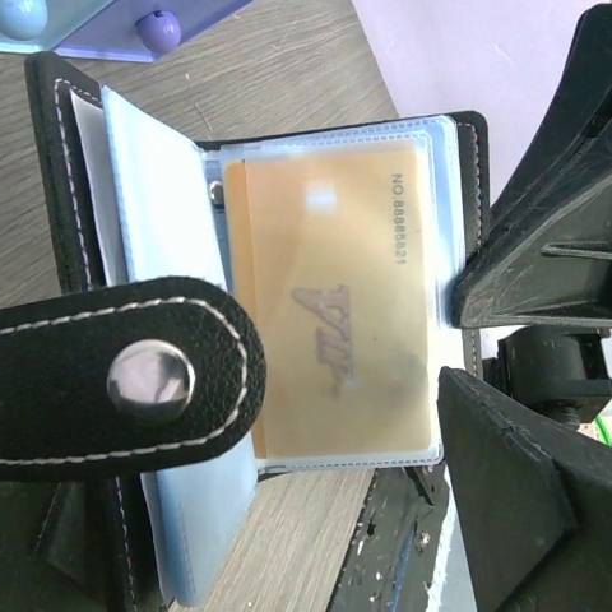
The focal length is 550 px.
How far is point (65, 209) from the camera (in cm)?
9.0
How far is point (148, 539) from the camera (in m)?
0.101
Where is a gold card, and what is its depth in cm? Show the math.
Pixel: (329, 207)
Edge pixels: (323, 148), (354, 453)
Size in the image = √((354 - 323)² + (453 - 148)²) = 307 px
True size ≈ 8.4 cm
Distance from the camera = focal length × true size / size in the image = 550 × 8.4 / 307 = 15.0 cm
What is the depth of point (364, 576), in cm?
35.3
